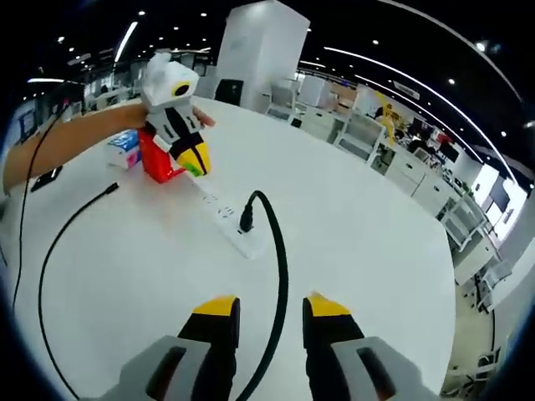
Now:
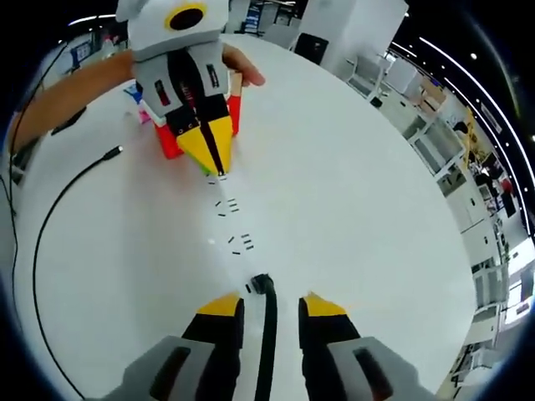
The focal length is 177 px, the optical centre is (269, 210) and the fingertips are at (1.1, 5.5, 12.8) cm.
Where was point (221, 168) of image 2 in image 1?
[205, 171]
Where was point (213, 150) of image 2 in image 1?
[200, 160]
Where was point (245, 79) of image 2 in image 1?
[202, 124]
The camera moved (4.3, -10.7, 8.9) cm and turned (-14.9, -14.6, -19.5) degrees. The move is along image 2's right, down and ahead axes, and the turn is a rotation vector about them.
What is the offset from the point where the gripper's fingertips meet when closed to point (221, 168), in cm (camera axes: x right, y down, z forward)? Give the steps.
In image 1: (205, 171)
Lens distortion: too large to triangulate
Depth ≈ 14.4 cm
Right of the camera ≈ -4.0 cm
Down from the camera ≈ -3.6 cm
From the fingertips = (right, down, depth) - fingertips = (-4.0, -3.6, 14.4) - (1.1, 5.5, 12.8) = (-5.1, -9.1, 1.6) cm
Is that point where the fingertips would close? no
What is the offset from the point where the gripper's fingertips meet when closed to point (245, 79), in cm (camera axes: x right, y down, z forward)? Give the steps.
In image 1: (202, 124)
Lens distortion: too large to triangulate
Depth ≈ 15.6 cm
Right of the camera ≈ -2.7 cm
Down from the camera ≈ -14.6 cm
From the fingertips = (right, down, depth) - fingertips = (-2.7, -14.6, 15.6) - (1.1, 5.5, 12.8) = (-3.8, -20.1, 2.8) cm
Is that point where the fingertips would close? no
